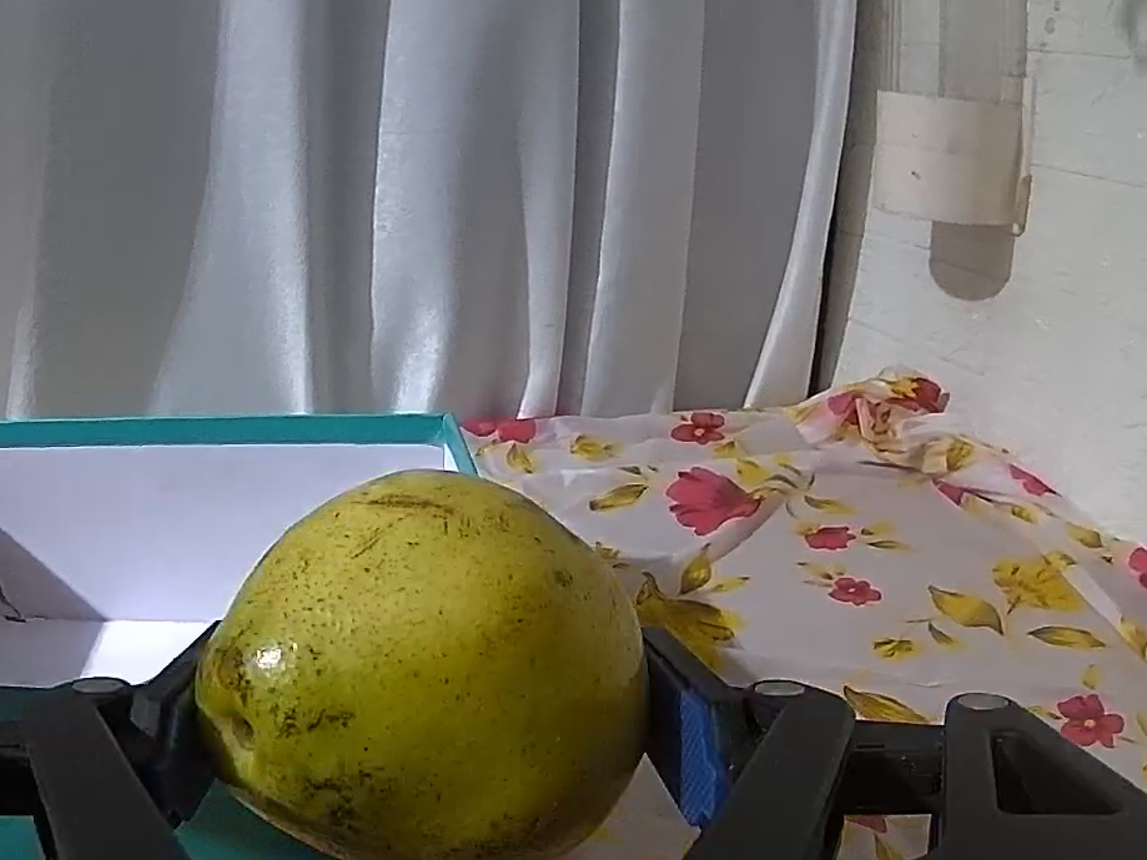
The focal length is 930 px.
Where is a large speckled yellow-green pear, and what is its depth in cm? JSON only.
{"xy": [419, 685], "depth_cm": 9.4}
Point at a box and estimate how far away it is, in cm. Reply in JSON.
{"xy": [94, 539], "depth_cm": 42.9}
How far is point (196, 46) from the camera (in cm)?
54.6
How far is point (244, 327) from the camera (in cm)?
62.3
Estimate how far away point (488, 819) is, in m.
0.095
